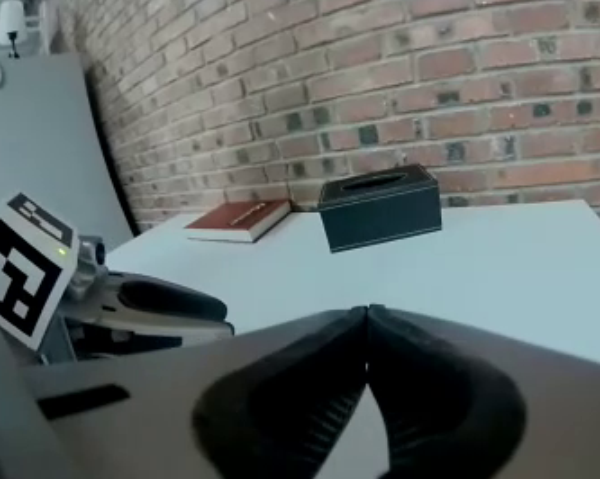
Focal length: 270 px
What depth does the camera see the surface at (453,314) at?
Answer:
282 mm
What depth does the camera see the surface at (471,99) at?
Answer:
373 mm
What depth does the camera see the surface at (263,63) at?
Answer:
550 mm
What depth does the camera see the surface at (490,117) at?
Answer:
370 mm
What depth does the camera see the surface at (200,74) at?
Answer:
661 mm
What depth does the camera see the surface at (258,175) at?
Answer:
728 mm
